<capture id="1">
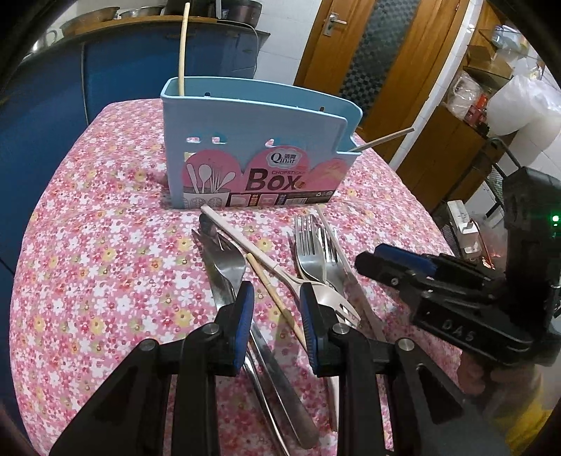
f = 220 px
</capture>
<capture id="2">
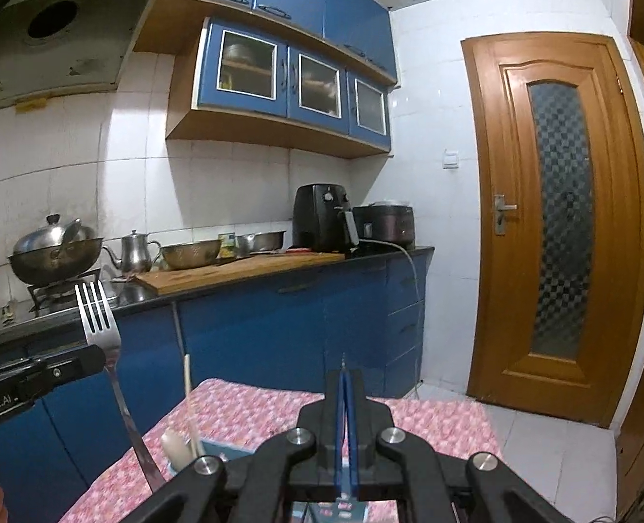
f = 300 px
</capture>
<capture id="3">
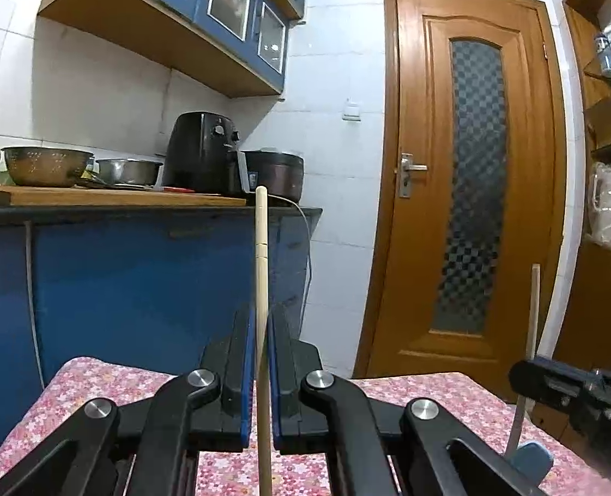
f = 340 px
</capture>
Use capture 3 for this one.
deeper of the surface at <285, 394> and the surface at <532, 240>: surface at <532, 240>
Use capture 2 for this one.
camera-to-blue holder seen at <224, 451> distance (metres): 0.25
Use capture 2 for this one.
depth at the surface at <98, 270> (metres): 0.70
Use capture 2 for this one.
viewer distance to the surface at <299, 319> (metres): 0.90
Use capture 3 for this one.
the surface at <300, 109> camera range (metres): 1.50
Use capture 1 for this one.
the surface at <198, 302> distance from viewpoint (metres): 0.14
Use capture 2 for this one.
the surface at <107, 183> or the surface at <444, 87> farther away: surface at <444, 87>
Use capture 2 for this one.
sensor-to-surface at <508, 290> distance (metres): 1.18
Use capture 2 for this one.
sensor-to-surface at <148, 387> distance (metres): 0.57
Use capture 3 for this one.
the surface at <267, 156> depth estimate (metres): 1.29
